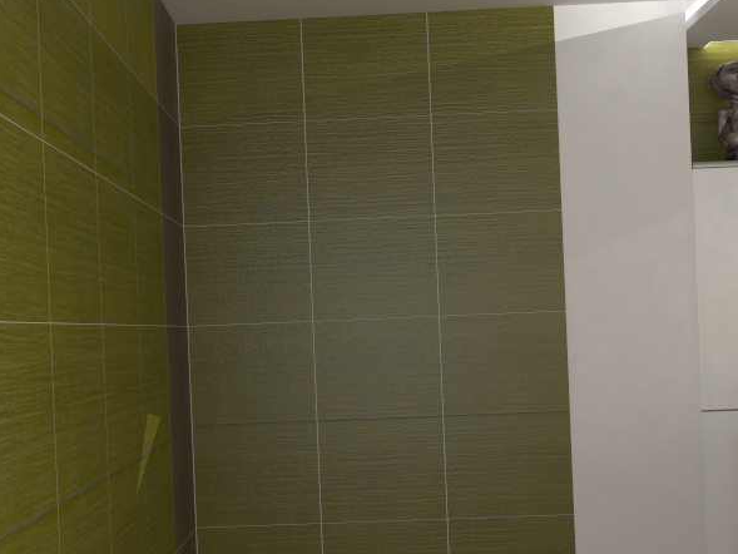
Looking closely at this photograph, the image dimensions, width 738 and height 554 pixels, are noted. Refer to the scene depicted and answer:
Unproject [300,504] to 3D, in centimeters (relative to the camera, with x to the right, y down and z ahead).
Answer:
(-29, 94, 456)

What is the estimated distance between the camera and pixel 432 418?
4.58 m

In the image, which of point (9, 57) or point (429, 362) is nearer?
point (9, 57)

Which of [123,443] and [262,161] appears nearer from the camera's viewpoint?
[123,443]

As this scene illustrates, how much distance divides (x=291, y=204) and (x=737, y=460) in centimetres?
211

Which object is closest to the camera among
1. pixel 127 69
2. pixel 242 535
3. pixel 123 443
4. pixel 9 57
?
pixel 9 57

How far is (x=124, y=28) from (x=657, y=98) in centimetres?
225

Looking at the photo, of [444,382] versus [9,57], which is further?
[444,382]

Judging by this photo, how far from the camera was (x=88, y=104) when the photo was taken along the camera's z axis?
9.78 feet

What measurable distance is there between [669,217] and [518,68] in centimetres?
87

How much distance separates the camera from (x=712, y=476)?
459 cm

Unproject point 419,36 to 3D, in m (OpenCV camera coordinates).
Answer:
(0.20, -0.99, 4.66)

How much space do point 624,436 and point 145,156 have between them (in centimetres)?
225

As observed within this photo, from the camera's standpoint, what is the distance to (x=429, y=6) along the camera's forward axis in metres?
4.59

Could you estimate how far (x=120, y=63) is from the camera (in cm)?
346

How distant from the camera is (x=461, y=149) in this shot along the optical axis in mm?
4639

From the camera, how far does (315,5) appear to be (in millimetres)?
4484

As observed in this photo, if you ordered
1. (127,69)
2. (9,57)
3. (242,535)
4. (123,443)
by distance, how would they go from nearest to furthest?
(9,57), (123,443), (127,69), (242,535)

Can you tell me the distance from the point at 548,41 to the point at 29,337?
117 inches

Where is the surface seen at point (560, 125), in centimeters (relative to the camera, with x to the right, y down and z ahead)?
(79, -62, 465)

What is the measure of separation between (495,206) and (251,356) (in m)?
1.18

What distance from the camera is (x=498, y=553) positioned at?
4560mm

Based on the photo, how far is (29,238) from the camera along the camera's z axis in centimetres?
236
